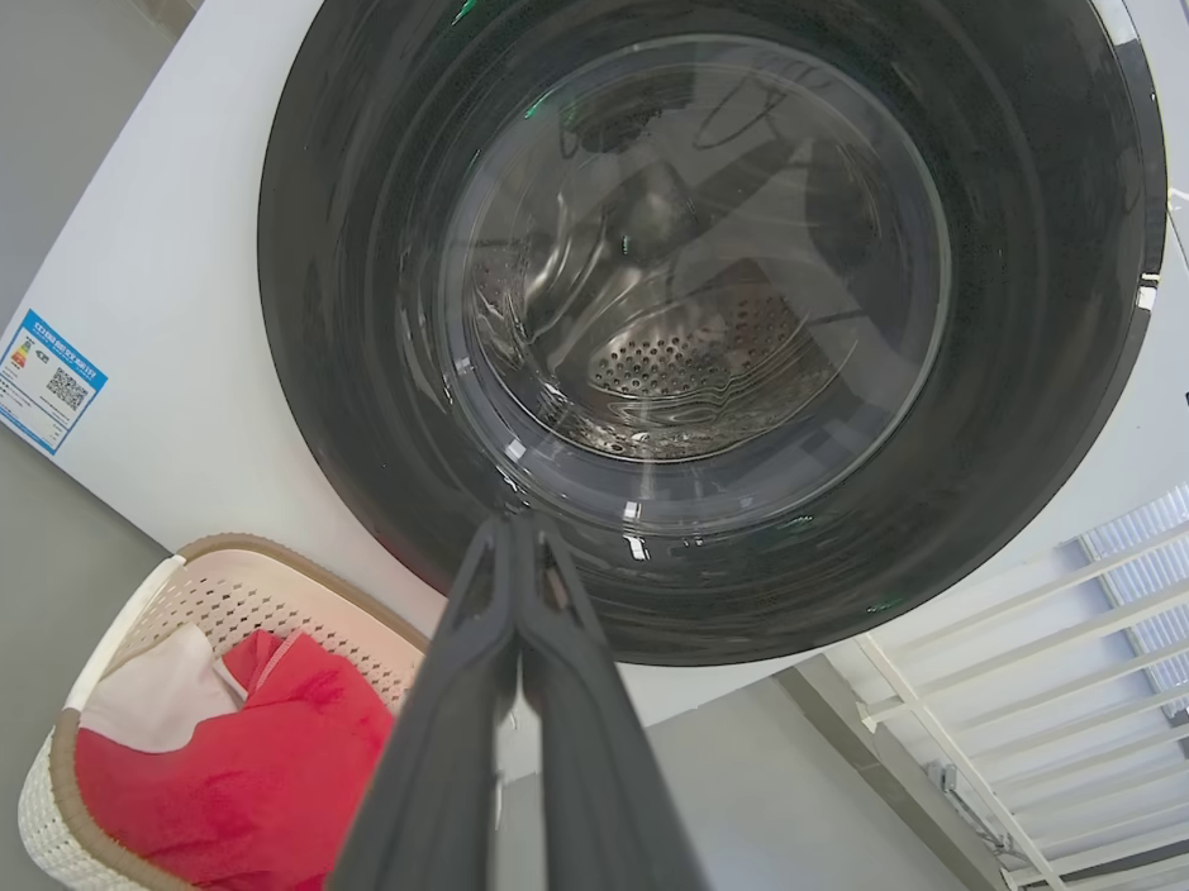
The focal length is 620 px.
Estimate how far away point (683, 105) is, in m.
0.32
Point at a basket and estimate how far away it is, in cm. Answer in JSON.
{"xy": [234, 585], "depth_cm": 43.8}
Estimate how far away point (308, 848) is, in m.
0.38
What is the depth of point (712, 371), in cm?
39.8
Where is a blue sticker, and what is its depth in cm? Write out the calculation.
Position in the image: (43, 386)
Opposite edges: (4, 356), (82, 412)
Apparent span = sqrt((82 - 4)**2 + (412 - 356)**2) = 96 px
Real span ~ 6.5 cm
Depth = focal length * real span / apparent span = 620 * 6.5 / 96 = 42.0 cm
